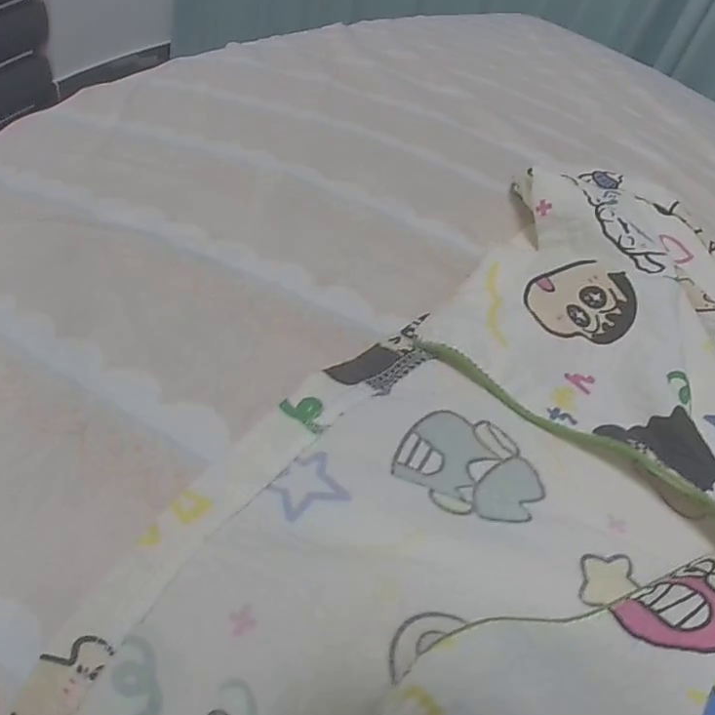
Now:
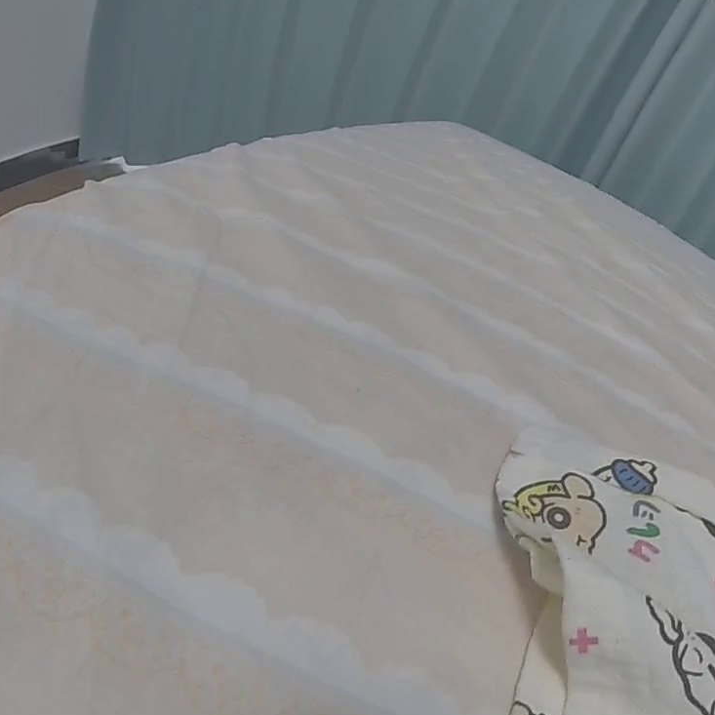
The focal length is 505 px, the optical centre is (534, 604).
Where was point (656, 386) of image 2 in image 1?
[659, 176]
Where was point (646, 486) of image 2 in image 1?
[614, 186]
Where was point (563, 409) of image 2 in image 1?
[572, 166]
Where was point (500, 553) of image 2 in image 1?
[508, 201]
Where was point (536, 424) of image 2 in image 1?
[550, 167]
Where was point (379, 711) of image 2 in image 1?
[422, 230]
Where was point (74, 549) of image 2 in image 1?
[263, 169]
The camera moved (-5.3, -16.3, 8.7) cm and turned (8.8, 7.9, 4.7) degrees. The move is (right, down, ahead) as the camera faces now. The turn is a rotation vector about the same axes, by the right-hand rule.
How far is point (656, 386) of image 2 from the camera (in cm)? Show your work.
In image 1: (659, 176)
Lens distortion: too large to triangulate
Depth by eye ≈ 30.9 cm
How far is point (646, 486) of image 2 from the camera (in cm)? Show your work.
In image 1: (614, 186)
Lens distortion: too large to triangulate
Depth by eye ≈ 20.0 cm
